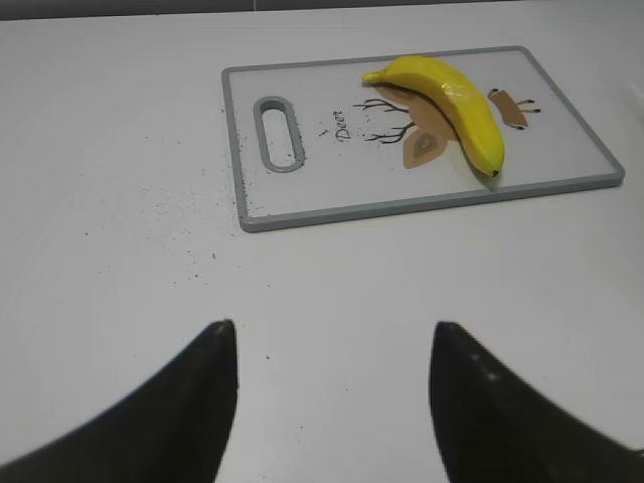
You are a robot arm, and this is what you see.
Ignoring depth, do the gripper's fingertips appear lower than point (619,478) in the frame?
No.
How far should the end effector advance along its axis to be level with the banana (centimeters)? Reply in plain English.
Approx. 38.4 centimeters.
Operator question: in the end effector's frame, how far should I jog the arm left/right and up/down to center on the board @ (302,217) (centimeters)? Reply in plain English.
Move 2.3 centimeters to the left and 6.5 centimeters down.
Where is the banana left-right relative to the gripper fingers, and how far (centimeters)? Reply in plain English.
Just about 11.7 centimeters to the right.
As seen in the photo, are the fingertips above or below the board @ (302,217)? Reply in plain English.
The fingertips appear below the board @ (302,217) in the photo.
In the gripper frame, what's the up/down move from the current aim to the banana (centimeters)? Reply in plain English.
Target offset 2.0 centimeters up.
